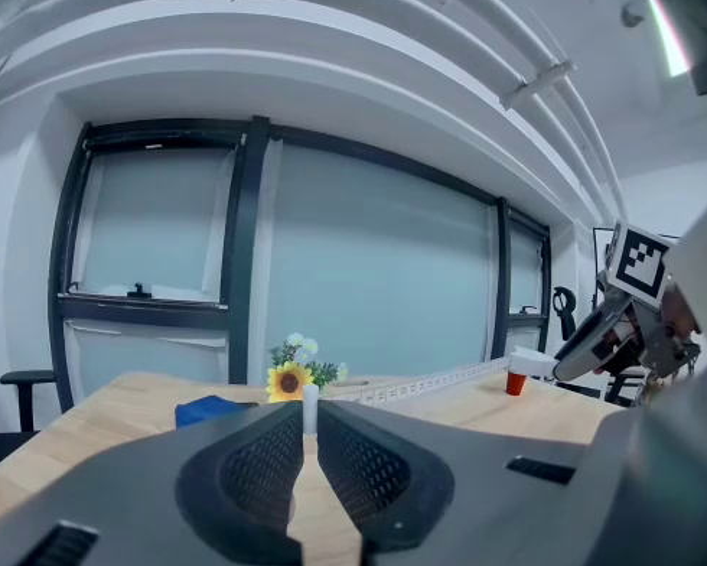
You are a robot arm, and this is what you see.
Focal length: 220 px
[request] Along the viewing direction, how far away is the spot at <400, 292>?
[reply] 116.9 cm
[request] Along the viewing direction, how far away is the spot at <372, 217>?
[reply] 110.5 cm
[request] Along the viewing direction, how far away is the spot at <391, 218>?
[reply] 115.2 cm
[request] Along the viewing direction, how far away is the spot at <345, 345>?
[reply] 103.6 cm
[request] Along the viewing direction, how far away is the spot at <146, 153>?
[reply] 63.4 cm
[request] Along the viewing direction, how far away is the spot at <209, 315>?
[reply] 72.3 cm
